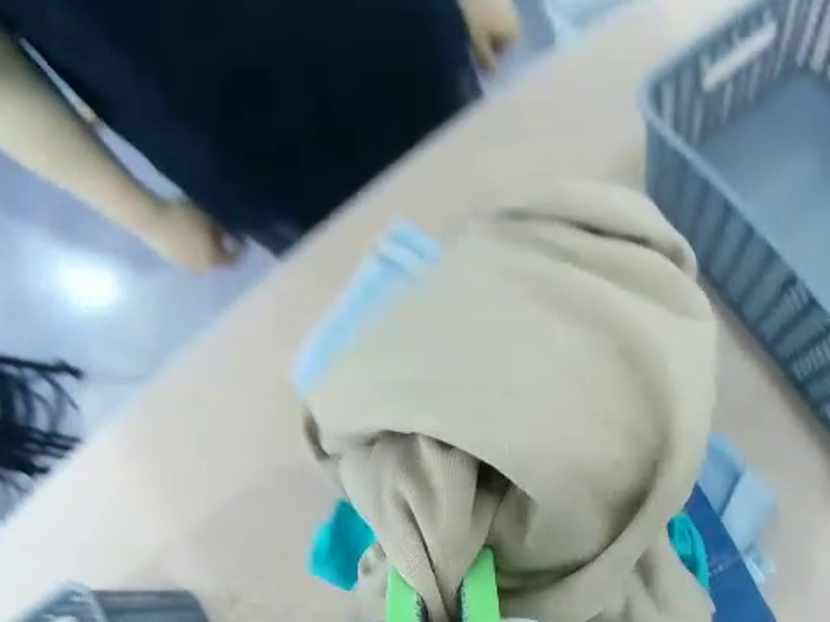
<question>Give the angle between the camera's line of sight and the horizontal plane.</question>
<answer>Around 68°</answer>
